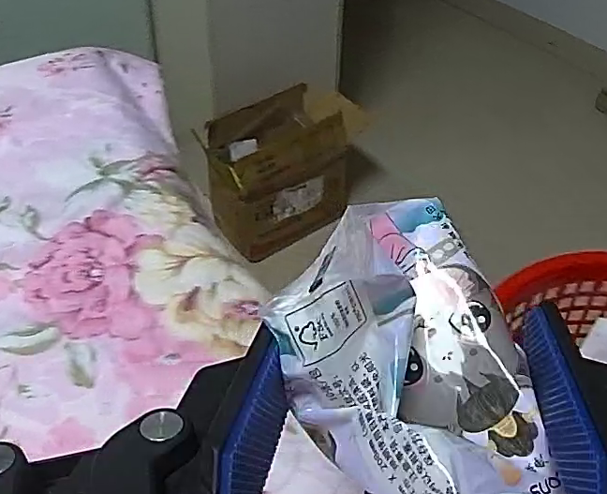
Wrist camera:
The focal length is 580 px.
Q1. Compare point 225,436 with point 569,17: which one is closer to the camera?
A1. That's point 225,436.

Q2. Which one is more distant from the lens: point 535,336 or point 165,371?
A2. It's point 165,371.

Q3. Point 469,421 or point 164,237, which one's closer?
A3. point 469,421

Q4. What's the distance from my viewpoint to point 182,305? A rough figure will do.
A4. Roughly 265 millimetres.

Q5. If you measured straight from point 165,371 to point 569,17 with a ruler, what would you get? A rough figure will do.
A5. About 2067 millimetres apart.

